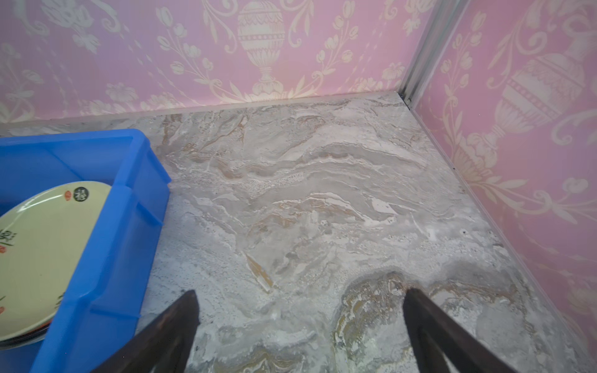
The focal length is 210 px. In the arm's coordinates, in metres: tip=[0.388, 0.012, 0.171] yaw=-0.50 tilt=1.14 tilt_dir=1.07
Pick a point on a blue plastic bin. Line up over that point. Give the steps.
Blue plastic bin: at (110, 157)
Going straight down, the gripper lands at: (297, 335)
Gap right in the picture ≈ -0.227 m
Gap up in the picture ≈ 0.156 m
Picture right, in the arm's axes = (cos(yaw), sin(yaw)) = (cos(-0.50), sin(-0.50)) = (0.878, -0.479)
Picture up, in the arm's axes = (-sin(yaw), cos(yaw)) = (0.479, 0.878)
Move = gap right * picture right + gap up * picture up = -0.227 * (0.878, -0.479) + 0.156 * (0.479, 0.878) = (-0.125, 0.246) m
Target = tip + move = (0.388, 0.012) + (-0.125, 0.246) = (0.263, 0.258) m
Length of the move = sqrt((-0.125)^2 + 0.246^2) = 0.276 m
Already lined up (within 0.02 m)? 0.276 >= 0.02, so no
